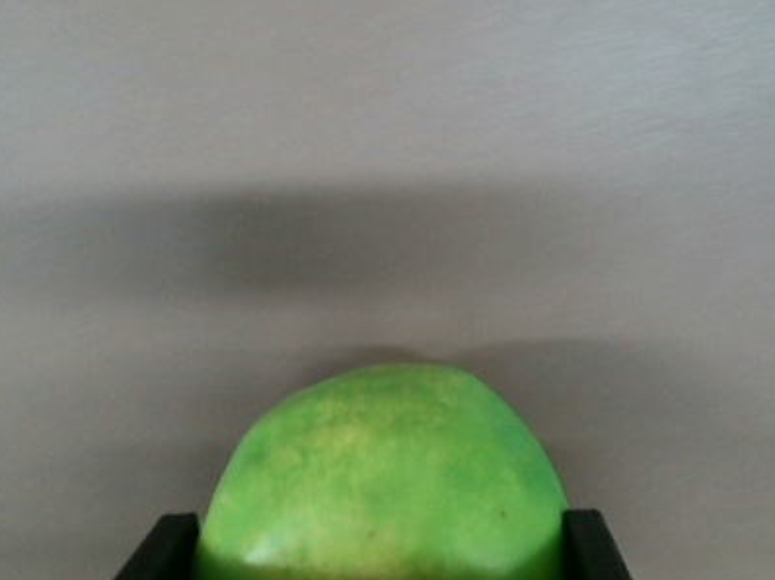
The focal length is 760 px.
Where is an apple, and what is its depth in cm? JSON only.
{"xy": [376, 565], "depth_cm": 12.1}
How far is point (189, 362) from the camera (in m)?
0.213
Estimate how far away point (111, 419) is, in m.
0.218
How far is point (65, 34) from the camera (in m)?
0.203
